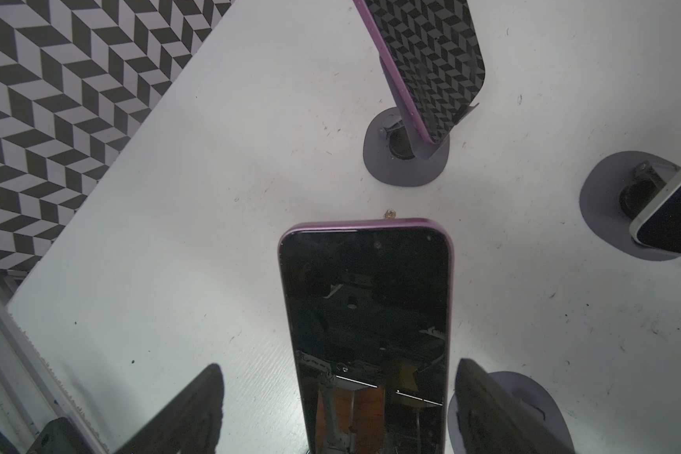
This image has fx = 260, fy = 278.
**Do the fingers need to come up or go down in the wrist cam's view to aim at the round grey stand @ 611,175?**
up

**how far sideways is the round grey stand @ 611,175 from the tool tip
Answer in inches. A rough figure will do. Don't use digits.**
ten inches to the right

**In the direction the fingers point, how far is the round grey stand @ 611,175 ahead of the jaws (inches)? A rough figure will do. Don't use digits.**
six inches

